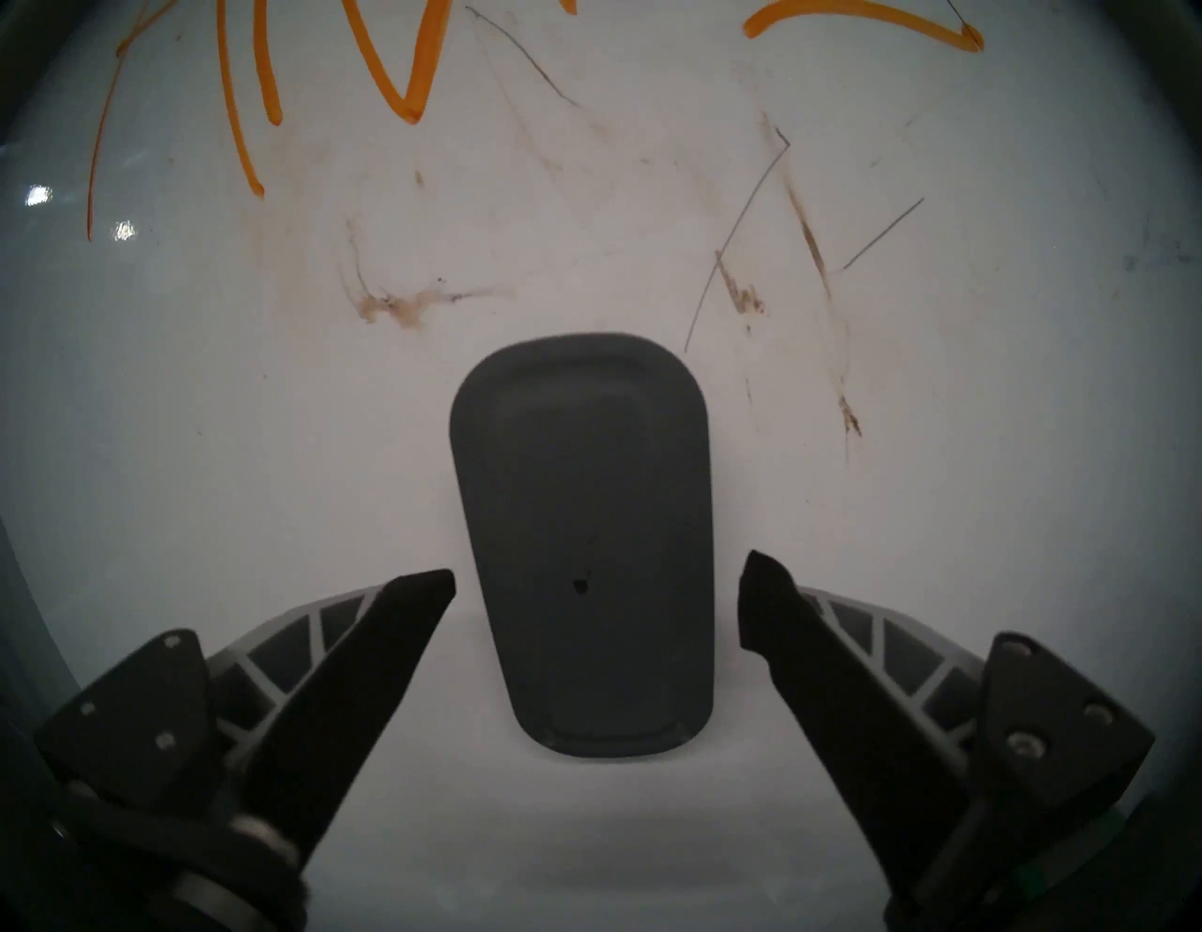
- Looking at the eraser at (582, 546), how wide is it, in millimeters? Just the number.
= 59
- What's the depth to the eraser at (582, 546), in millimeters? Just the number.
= 108
